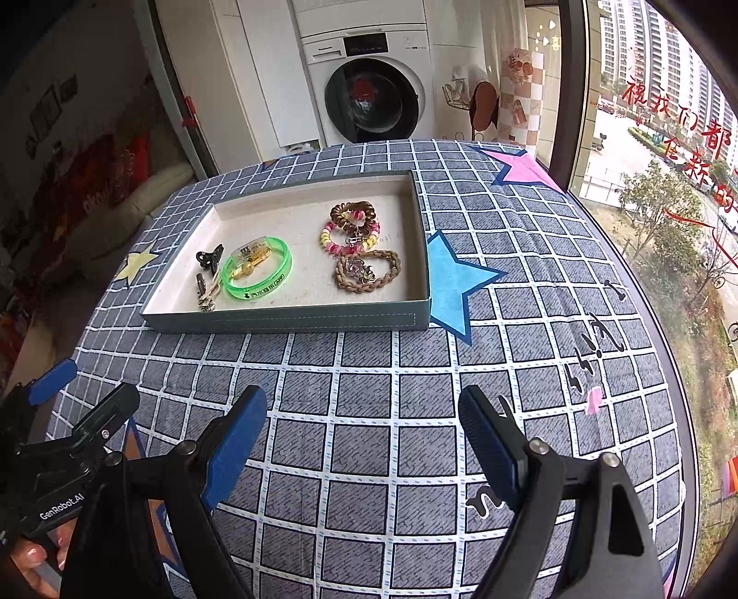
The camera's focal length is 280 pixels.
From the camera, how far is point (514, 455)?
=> It's roughly 6.6 centimeters from the lens.
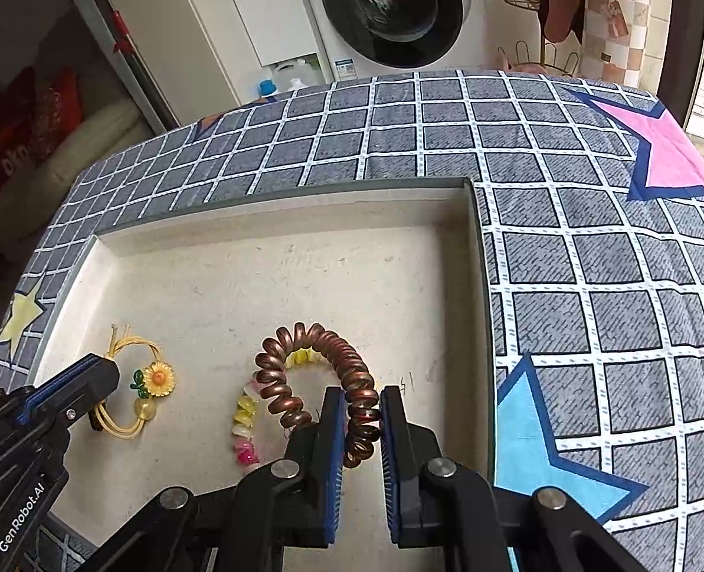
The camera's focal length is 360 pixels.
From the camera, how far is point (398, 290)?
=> It's roughly 18.3 centimeters from the lens.
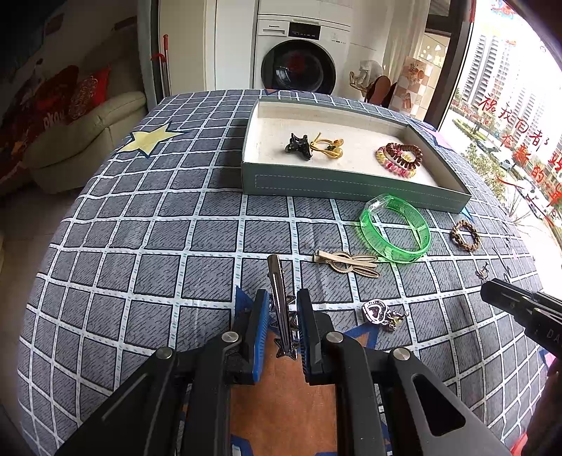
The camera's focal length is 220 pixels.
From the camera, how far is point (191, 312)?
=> It's roughly 13.1 centimeters from the lens.
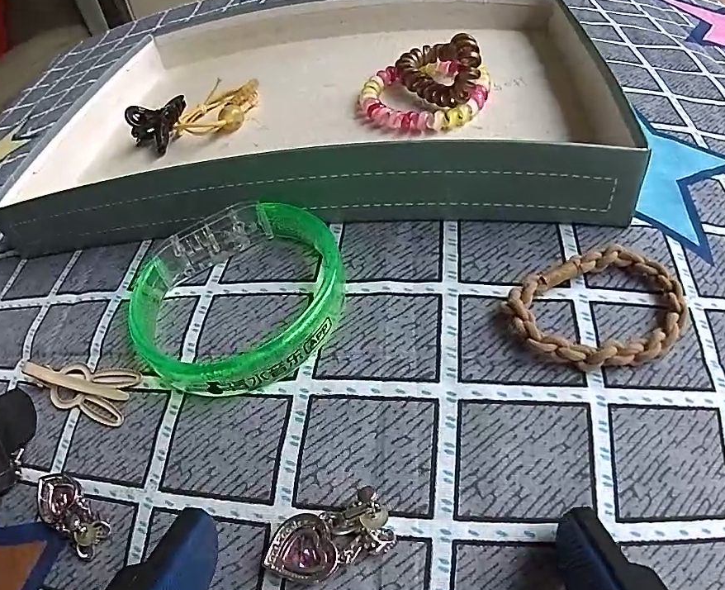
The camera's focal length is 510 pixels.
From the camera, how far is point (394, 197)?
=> It's roughly 18.0 centimeters from the lens.
